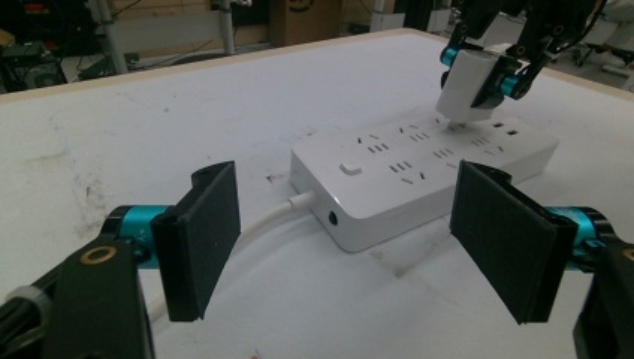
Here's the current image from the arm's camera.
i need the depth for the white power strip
20.5 centimetres
